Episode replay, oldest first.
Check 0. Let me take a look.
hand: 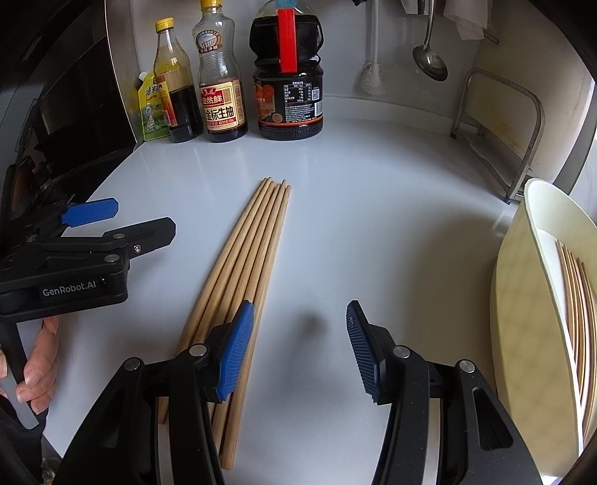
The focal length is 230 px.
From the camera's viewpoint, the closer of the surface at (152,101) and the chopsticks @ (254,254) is the chopsticks @ (254,254).
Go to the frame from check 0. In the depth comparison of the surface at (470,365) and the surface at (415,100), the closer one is the surface at (470,365).
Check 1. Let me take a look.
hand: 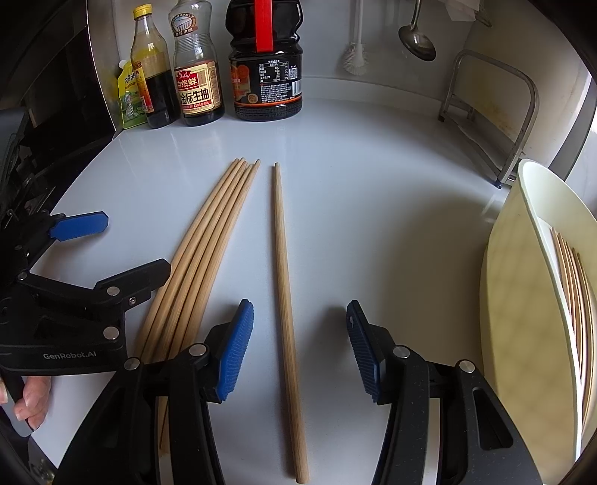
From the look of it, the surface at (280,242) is 6.0 inches from the camera.
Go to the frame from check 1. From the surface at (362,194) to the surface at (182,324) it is 6.6 inches.
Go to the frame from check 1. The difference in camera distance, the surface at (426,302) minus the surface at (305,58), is -6.3 inches.
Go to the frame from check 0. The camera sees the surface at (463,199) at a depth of 8.7 inches.
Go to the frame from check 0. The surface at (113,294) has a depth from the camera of 2.8 inches.
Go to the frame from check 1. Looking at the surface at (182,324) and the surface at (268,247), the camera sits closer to the surface at (182,324).
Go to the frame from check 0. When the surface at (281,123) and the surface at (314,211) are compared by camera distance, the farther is the surface at (281,123).
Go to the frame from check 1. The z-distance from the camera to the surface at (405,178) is 8.0 inches.
